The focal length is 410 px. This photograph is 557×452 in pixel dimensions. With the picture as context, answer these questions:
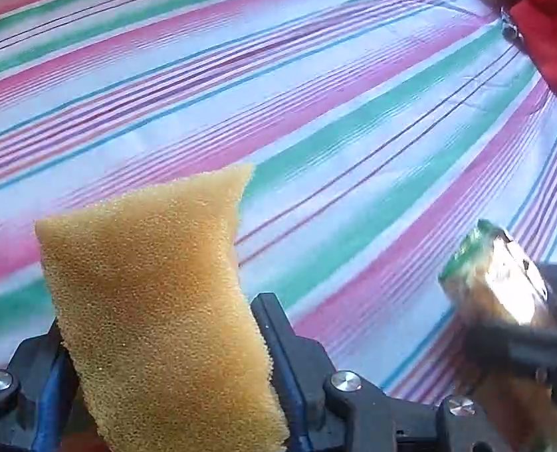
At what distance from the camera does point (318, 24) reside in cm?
24.1

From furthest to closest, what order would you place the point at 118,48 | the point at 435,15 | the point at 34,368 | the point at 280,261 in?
the point at 435,15 → the point at 118,48 → the point at 280,261 → the point at 34,368

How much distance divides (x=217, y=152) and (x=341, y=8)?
0.165 metres

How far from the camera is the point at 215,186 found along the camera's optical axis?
95mm

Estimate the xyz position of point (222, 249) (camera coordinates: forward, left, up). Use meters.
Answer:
(0.092, 0.013, -0.005)

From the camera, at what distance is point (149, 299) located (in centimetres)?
8.5

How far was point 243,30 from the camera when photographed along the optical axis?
0.728 ft

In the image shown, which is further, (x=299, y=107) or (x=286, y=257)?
(x=299, y=107)

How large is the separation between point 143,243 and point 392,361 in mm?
103

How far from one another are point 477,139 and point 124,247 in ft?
0.696

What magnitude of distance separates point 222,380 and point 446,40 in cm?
29.5

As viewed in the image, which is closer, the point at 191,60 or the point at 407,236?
the point at 407,236

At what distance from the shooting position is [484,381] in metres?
0.146

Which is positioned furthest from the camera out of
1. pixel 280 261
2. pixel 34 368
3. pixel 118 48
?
pixel 118 48

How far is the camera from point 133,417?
0.079 m

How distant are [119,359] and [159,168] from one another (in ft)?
0.320

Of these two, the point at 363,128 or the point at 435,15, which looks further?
the point at 435,15

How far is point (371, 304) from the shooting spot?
0.501 ft

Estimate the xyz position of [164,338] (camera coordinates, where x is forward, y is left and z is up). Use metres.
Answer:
(0.084, 0.024, -0.025)

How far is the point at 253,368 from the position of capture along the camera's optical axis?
3.35 inches

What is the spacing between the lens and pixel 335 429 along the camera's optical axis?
77 millimetres

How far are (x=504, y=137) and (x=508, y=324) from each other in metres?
0.150

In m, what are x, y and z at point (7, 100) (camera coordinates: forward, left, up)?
(0.160, 0.129, 0.061)
